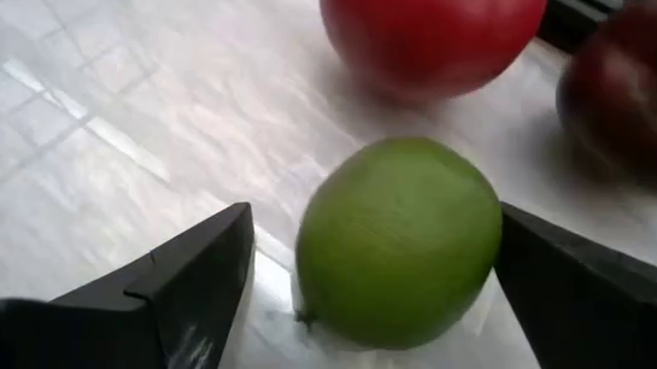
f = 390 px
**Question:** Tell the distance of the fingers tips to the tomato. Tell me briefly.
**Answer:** The gap is 6.1cm.

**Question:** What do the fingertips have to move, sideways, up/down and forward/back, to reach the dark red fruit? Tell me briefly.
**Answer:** 7.7cm right, 3.4cm up and 1.1cm forward in the hand's frame.

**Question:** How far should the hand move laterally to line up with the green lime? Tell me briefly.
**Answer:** It's 0.4cm right.

